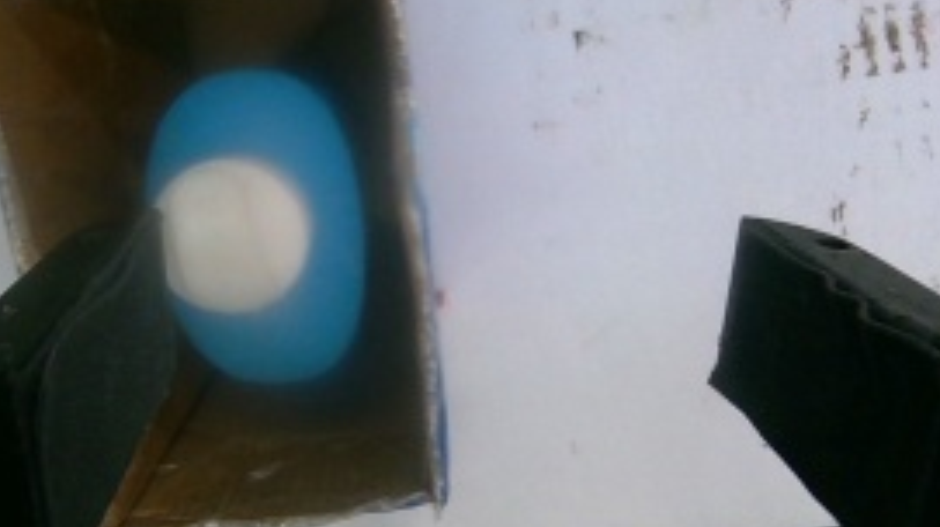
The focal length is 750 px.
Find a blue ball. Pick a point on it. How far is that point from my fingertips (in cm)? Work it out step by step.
Where the fingertips would meet: at (436, 248), depth ≈ 11.2 cm
Blue ball: at (251, 178), depth ≈ 15.2 cm
Forward = object depth - fingertip depth = 15.2 - 11.2 = 4.0 cm
Right of the fingertips ≈ -3.3 cm
Down from the fingertips ≈ -1.2 cm
Straight-line distance = √(forward² + right² + down²) = √(4.0² + (-3.3)² + (-1.2)²) = 5.3 cm
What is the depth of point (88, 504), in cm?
7.6
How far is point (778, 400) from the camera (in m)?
0.09
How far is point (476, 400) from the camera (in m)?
0.36
